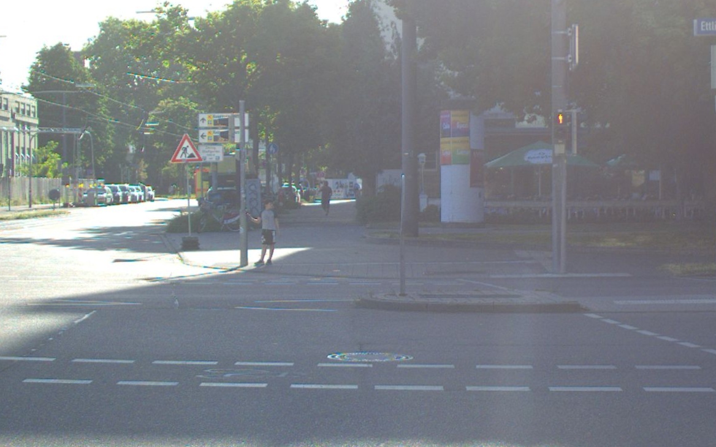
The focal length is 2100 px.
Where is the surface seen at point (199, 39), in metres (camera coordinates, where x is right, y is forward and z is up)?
(-5.75, 76.16, 6.64)

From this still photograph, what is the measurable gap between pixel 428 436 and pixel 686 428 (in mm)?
1869

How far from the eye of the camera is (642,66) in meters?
44.6

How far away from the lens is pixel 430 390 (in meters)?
16.4

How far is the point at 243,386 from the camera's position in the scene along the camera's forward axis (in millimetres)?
16419

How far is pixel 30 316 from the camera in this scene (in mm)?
23705

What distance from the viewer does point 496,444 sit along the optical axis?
13017mm

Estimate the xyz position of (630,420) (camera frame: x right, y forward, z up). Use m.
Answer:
(1.87, 14.44, -1.35)

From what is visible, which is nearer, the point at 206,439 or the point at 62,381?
the point at 206,439

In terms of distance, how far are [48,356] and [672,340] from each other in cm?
621

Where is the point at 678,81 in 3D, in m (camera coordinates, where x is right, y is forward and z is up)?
(7.27, 47.65, 3.22)

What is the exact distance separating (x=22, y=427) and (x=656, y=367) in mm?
6732

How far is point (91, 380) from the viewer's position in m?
16.6

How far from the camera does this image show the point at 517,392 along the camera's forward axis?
16.3 m

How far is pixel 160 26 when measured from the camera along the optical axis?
78.9 meters

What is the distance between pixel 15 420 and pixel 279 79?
63.2 meters

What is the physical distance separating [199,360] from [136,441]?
5.51m

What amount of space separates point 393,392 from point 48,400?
271cm

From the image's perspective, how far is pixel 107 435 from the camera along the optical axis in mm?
13291
